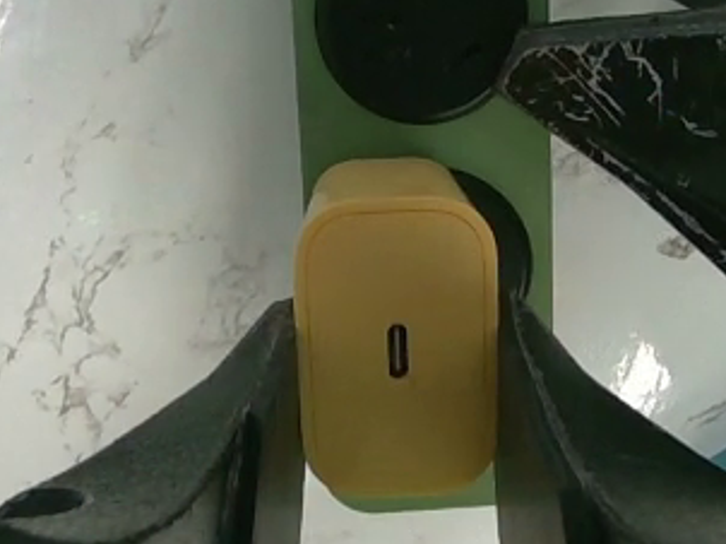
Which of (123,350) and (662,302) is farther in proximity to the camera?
(662,302)

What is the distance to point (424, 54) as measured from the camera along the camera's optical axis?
0.160 meters

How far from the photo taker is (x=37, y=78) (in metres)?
0.201

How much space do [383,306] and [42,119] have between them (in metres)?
0.110

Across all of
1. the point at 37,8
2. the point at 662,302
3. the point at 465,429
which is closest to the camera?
the point at 465,429

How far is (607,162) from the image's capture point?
156 millimetres

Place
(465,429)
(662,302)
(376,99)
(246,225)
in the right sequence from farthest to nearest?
(662,302)
(246,225)
(376,99)
(465,429)

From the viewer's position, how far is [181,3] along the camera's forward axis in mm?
201

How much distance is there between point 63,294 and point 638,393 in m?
0.153

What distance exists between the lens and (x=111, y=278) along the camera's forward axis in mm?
219

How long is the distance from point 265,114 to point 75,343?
0.069 metres

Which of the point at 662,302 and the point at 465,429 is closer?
the point at 465,429

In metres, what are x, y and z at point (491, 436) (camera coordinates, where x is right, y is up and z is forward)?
(0.019, -0.023, 0.137)

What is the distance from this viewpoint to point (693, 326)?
0.256 metres

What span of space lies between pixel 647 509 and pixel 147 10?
0.163 m

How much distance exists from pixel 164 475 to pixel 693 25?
102 millimetres

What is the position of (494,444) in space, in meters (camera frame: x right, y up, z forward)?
(0.019, -0.025, 0.137)

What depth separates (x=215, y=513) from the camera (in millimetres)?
81

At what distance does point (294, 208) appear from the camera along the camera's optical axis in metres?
0.222

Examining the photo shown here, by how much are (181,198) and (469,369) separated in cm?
10.5

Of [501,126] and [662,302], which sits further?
[662,302]

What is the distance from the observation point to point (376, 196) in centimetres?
12.8

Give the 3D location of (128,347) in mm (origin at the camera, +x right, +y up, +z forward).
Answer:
(-55, -17, 226)
